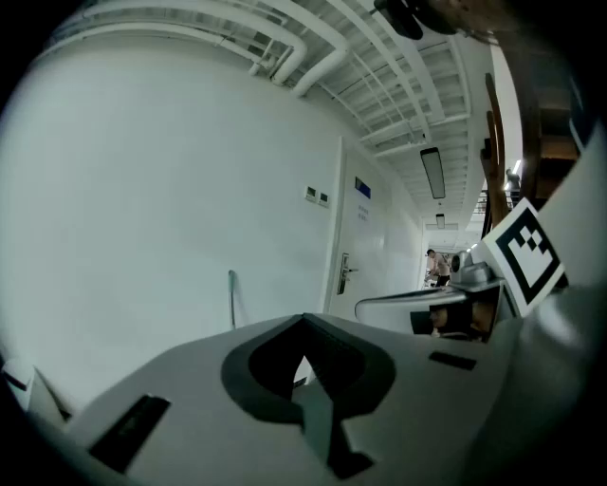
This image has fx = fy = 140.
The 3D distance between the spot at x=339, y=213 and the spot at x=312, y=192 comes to 273 mm.
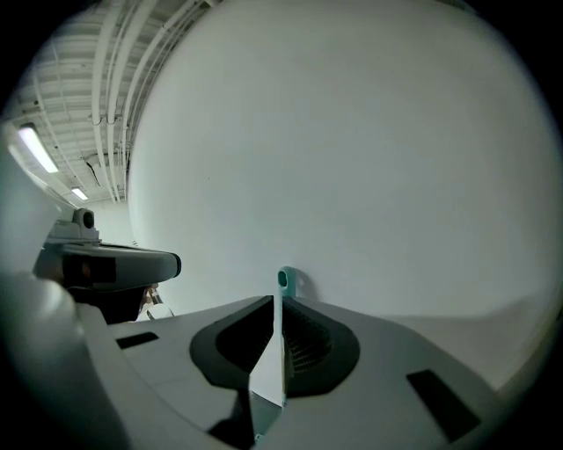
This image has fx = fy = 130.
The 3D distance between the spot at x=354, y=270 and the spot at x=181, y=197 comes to 377 mm.
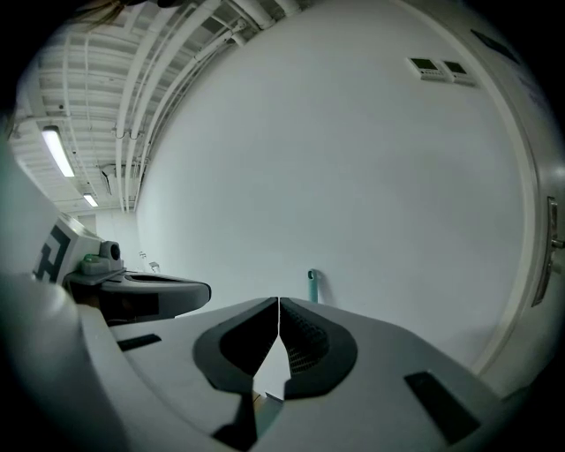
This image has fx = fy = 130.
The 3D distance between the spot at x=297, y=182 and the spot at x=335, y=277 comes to 252 mm.
